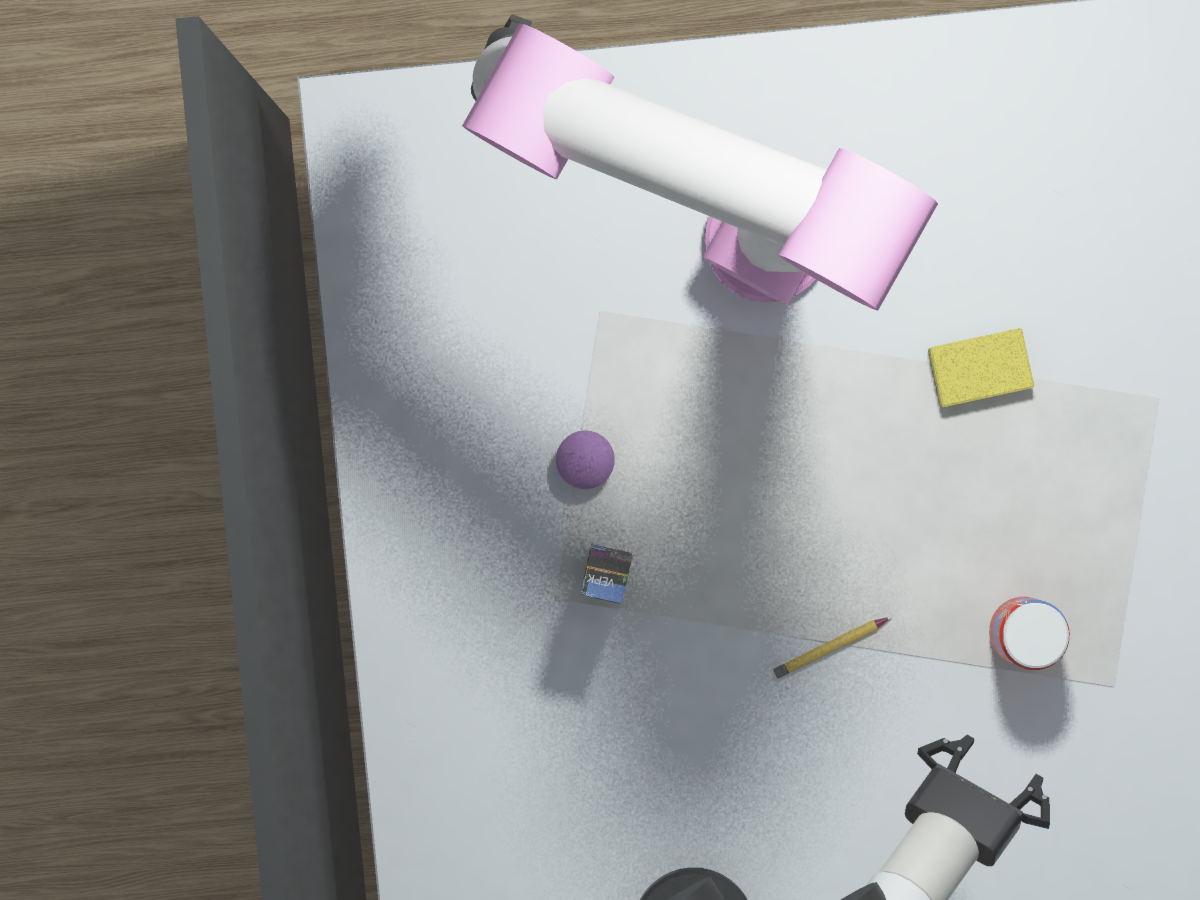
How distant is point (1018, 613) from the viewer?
4636 mm

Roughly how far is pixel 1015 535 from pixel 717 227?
41.4cm

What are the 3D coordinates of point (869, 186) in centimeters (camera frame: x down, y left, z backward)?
(-21.1, -21.6, -397.8)

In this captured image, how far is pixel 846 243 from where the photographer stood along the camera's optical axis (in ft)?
13.052

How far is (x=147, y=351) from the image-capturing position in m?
5.432

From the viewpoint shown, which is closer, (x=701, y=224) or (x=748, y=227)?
(x=748, y=227)

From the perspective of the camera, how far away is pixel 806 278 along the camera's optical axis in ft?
15.596

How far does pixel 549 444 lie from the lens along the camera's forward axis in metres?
4.788

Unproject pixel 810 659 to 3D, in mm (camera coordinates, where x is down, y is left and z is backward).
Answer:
(202, -203, -4775)

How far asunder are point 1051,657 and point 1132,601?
18.3cm

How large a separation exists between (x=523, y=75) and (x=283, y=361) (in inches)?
32.30

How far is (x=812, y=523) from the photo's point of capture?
188.41 inches

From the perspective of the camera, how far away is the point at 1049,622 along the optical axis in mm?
4636

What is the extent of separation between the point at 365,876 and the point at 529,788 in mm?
684

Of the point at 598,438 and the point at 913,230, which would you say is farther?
the point at 598,438

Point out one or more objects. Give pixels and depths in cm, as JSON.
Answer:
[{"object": "box", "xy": [606, 574], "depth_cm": 459.8}, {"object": "pen", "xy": [829, 647], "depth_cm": 477.4}]

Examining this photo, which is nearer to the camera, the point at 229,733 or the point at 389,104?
the point at 389,104

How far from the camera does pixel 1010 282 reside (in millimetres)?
4789
